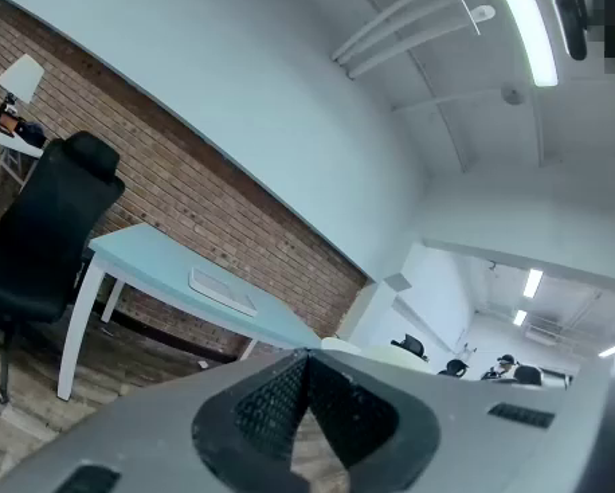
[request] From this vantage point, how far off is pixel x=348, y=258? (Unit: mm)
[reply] 2017 millimeters
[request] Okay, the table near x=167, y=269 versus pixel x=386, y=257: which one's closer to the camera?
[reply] The table near x=167, y=269
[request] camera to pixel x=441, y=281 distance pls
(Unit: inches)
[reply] 138.2 inches
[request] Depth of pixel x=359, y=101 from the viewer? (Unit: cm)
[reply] 175.3 centimeters
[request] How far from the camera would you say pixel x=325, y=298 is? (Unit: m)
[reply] 2.127 meters
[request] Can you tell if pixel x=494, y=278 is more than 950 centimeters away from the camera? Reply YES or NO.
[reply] NO
